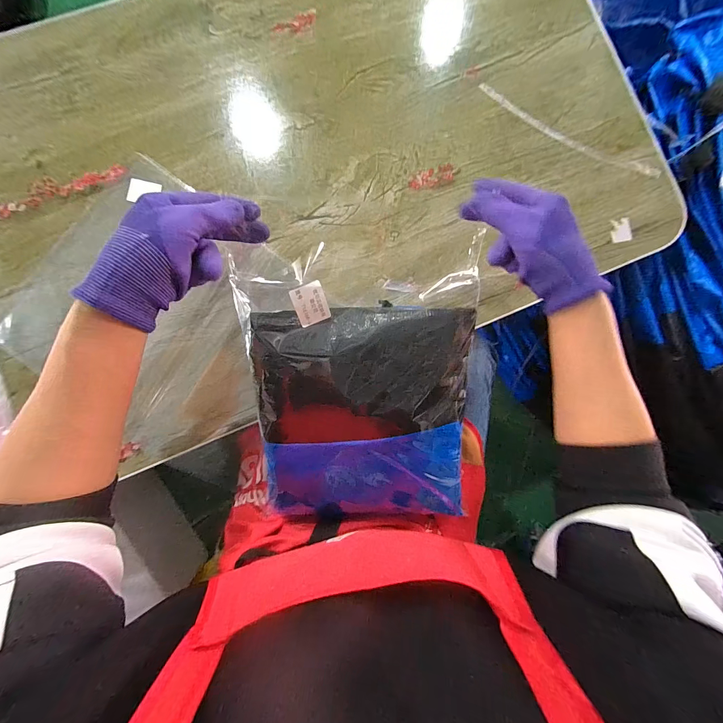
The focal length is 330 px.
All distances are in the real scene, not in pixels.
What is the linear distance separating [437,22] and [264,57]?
0.252m

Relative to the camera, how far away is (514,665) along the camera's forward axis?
20.2 cm

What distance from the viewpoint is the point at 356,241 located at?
0.440 meters

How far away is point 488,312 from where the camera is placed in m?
0.447

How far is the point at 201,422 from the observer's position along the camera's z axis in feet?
1.427

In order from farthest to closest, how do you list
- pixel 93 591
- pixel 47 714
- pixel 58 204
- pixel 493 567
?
pixel 58 204 → pixel 493 567 → pixel 93 591 → pixel 47 714

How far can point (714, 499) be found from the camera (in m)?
0.600

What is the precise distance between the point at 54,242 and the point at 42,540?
367 mm

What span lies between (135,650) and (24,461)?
152mm

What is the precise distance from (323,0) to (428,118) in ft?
0.730

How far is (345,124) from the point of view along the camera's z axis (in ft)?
1.479

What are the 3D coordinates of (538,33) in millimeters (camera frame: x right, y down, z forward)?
(258, -479, 478)

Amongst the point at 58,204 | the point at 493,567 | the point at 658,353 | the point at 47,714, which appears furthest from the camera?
the point at 658,353

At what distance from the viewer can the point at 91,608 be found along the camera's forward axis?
0.212 m

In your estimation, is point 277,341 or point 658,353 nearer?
point 277,341

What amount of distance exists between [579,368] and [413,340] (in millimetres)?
159

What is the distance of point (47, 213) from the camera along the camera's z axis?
1.365 ft

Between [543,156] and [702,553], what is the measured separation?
490 millimetres

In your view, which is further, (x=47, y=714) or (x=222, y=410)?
(x=222, y=410)

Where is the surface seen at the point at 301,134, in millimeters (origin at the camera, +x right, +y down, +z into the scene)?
(-83, -310, 447)

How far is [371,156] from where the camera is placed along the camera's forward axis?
1.474 ft

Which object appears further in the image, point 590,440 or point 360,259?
point 360,259

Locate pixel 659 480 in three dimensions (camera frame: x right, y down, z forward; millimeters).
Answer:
(266, 107, 291)
